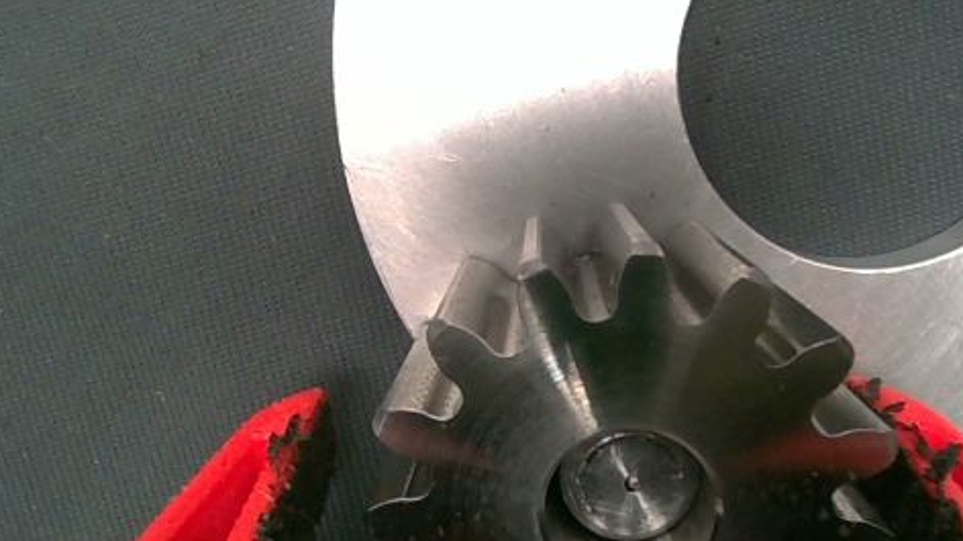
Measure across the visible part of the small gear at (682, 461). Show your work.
Actual size ~ 4.6 cm
Edges: (391, 448), (878, 470)
Size in pixels = sqrt((878 - 391)**2 + (470 - 448)**2) = 487 px
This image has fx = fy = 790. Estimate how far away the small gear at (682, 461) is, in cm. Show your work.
Depth = focal length * actual size / size in pixels = 790 * 4.6 / 487 = 7.5 cm
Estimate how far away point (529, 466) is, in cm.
7.3
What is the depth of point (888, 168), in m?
0.107
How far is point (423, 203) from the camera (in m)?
0.101
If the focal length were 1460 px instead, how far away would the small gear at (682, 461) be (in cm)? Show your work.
Depth = focal length * actual size / size in pixels = 1460 * 4.6 / 487 = 13.8 cm
